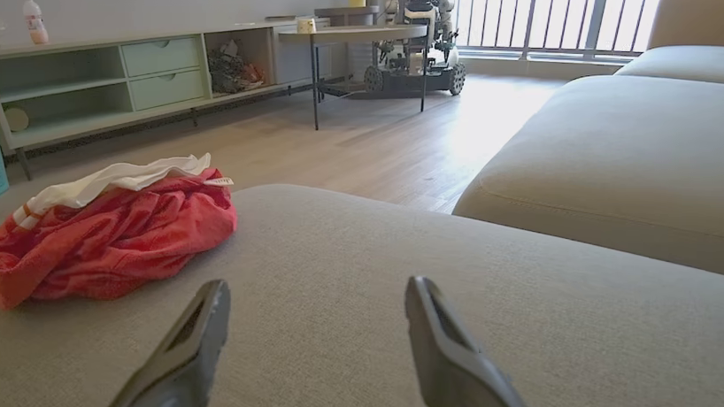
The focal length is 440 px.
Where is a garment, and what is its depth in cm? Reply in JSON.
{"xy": [74, 250], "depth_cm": 34.0}
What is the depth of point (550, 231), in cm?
58.3
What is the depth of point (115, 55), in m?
1.931
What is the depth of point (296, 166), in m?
1.806
